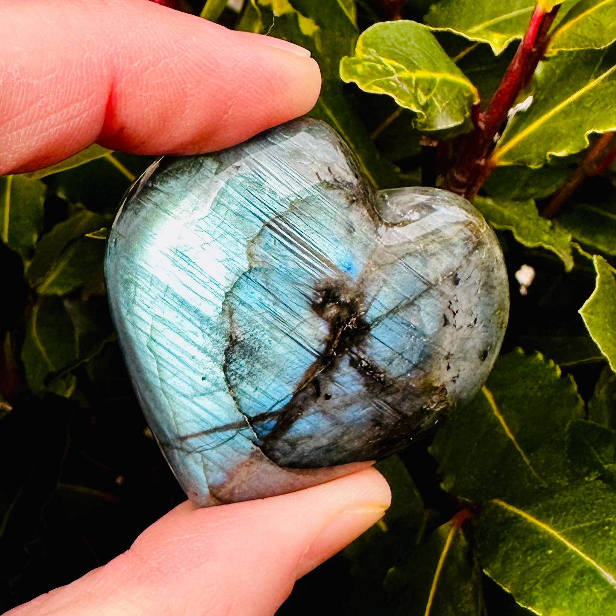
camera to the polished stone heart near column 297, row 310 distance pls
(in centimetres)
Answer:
12.7 cm
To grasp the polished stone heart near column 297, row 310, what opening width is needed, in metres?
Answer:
0.050 m
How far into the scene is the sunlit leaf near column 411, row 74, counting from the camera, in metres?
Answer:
0.136 m
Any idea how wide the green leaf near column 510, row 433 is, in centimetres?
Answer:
2.6 cm
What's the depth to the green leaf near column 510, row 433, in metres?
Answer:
0.158 m
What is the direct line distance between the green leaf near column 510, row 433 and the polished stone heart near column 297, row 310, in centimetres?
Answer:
5.1 cm
